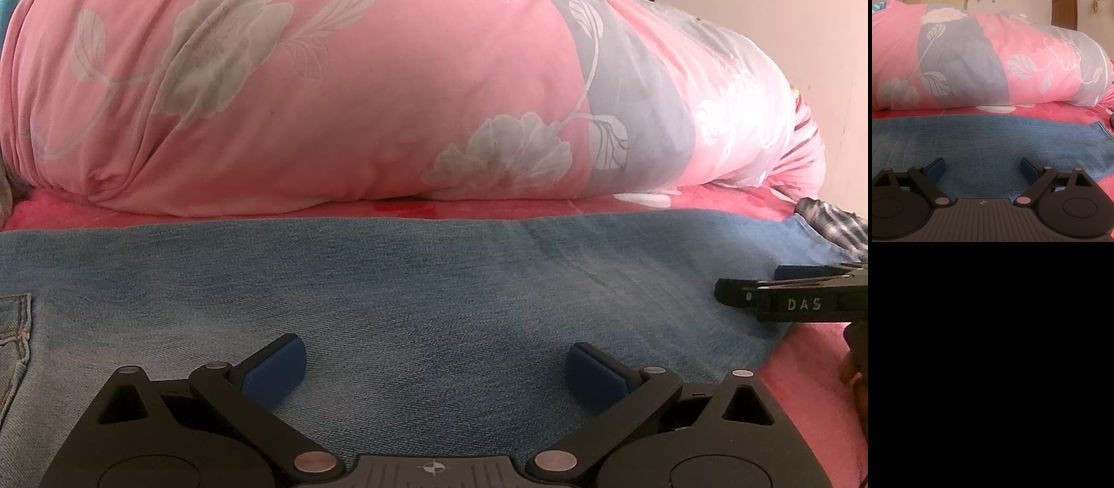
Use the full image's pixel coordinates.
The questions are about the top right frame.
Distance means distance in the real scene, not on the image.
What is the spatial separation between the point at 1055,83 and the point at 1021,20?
1.105 feet

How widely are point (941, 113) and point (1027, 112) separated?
0.629 ft

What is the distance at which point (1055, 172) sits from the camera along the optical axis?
0.08m

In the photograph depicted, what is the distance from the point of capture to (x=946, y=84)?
230mm

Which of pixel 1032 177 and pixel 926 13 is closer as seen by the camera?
pixel 1032 177

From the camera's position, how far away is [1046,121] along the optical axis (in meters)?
0.24

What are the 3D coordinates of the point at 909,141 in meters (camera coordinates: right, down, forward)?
(-0.110, 0.027, 0.159)

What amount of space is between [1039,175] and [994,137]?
0.10m

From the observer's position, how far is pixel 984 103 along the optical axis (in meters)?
0.28

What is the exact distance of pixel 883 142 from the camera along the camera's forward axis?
0.479 ft

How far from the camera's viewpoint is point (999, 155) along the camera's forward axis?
15.9 centimetres

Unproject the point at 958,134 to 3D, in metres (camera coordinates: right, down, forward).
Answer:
(-0.046, 0.018, 0.183)

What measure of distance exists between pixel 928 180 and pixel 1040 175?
76 mm

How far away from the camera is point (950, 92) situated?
24.1cm

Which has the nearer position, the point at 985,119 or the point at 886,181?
the point at 886,181

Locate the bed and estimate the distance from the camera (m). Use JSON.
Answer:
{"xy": [1068, 111], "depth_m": 0.366}

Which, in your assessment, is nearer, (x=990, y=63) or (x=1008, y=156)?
(x=1008, y=156)

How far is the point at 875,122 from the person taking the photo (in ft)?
0.59
